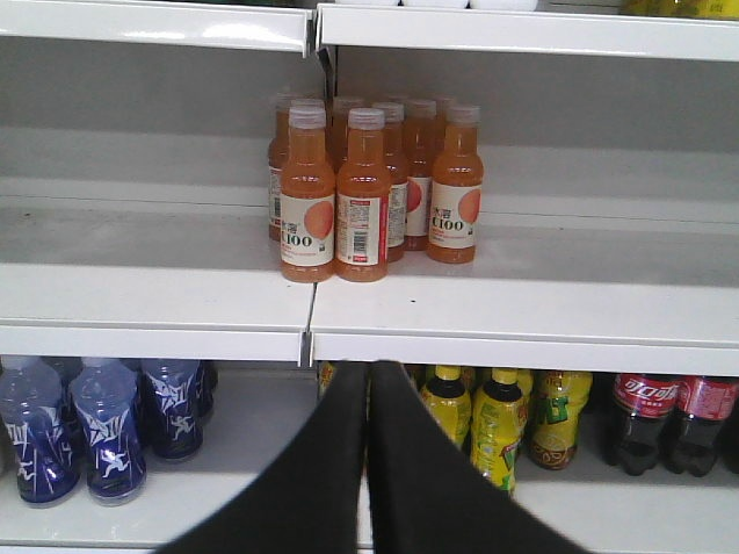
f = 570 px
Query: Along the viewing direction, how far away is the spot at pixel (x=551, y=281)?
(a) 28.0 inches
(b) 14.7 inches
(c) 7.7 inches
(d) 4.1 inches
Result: a
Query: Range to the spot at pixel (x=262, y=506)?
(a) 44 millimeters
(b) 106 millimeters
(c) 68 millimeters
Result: c
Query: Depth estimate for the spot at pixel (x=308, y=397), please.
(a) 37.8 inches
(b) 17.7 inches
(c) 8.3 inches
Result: a
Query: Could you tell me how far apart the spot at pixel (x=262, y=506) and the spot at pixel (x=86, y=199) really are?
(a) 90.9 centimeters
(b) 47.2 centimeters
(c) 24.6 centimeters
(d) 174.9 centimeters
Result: a
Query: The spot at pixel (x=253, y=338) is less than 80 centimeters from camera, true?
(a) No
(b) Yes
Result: b
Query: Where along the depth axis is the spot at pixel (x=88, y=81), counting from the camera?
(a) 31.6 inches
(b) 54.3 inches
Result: a
